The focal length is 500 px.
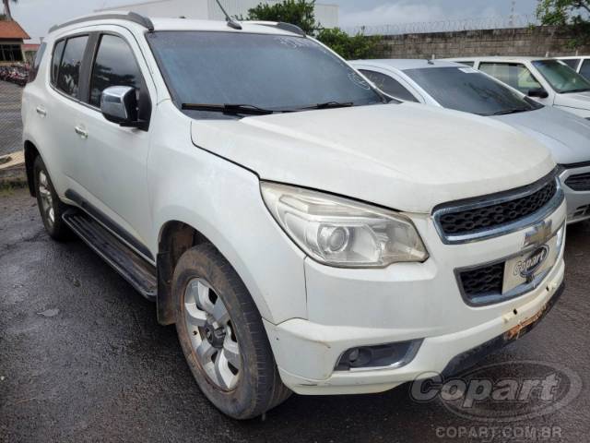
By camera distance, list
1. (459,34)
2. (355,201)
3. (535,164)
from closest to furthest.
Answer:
(355,201), (535,164), (459,34)

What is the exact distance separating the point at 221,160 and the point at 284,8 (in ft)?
67.2

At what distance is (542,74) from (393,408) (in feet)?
20.8

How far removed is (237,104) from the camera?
8.93 feet

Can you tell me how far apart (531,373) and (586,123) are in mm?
3422

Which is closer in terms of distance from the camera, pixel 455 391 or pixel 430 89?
pixel 455 391

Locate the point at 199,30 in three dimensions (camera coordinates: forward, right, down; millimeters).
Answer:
(3205, -607, -1210)

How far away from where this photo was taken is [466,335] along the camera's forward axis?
1932 mm

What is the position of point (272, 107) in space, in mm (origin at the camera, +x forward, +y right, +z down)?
(2807, -126, -634)

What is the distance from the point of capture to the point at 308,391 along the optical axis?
6.44ft

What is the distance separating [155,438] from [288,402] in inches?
25.9

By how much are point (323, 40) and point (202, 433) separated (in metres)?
20.1

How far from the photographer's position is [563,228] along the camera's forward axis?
255cm

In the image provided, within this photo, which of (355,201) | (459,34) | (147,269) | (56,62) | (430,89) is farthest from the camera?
(459,34)

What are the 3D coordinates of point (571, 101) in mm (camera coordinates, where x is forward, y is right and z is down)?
(6637, 3635, -1584)

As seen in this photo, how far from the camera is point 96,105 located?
11.2 ft

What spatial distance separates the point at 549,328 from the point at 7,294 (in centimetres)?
388

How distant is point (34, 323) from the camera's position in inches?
134

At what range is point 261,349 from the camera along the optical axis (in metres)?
2.03

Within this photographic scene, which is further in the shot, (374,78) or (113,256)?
(374,78)

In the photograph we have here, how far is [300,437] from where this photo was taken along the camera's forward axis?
2322 millimetres

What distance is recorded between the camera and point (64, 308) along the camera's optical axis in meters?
3.60

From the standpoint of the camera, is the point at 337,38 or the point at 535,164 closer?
the point at 535,164
